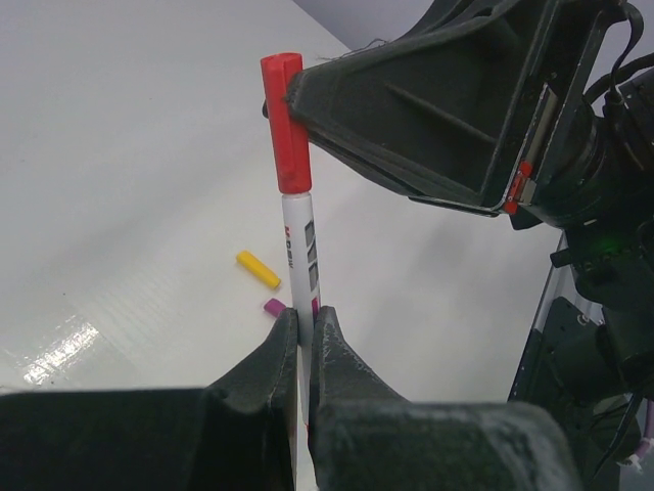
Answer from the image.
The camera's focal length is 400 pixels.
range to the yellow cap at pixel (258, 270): 33.0 centimeters
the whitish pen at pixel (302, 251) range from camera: 13.0 centimeters
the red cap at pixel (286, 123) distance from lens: 11.9 centimeters
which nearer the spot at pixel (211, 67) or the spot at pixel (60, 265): the spot at pixel (60, 265)
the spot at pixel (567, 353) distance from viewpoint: 39.4 centimeters
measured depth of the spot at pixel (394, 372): 34.1 centimeters
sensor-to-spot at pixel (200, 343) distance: 28.8 centimeters
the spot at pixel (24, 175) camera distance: 29.9 centimeters
